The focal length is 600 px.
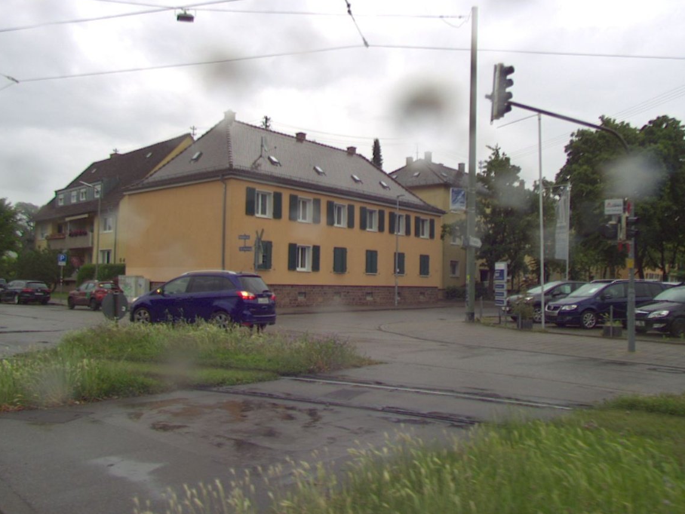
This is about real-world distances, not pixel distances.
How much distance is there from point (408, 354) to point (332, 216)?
23.8 m

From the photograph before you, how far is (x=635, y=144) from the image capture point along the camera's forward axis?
3444 centimetres

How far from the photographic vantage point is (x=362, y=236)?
3790 cm

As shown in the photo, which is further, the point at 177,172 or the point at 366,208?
the point at 366,208

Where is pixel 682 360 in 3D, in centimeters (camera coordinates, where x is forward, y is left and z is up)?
(1275, -719, -211)

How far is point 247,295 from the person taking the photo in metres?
15.3

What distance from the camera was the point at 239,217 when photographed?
3035cm

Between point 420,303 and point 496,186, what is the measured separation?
12312mm

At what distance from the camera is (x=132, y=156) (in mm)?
55562

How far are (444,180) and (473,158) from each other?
2915 cm

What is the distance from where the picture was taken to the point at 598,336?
17637 mm

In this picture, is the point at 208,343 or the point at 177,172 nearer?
the point at 208,343

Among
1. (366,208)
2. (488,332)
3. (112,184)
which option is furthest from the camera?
(112,184)

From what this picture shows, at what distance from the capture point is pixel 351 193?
37208 mm

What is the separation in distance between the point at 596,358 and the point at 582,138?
25355 mm

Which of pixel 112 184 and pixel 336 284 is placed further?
pixel 112 184

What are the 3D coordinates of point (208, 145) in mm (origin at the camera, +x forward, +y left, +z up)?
(34910, 7917, 6382)

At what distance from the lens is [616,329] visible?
17.4m

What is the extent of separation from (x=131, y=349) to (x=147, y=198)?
85.5ft

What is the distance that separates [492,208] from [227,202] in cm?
2378

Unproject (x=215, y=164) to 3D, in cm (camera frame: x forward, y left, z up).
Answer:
(3237, 697, 493)

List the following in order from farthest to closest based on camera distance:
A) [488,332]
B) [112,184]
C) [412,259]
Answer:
1. [112,184]
2. [412,259]
3. [488,332]

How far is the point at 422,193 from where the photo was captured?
172ft
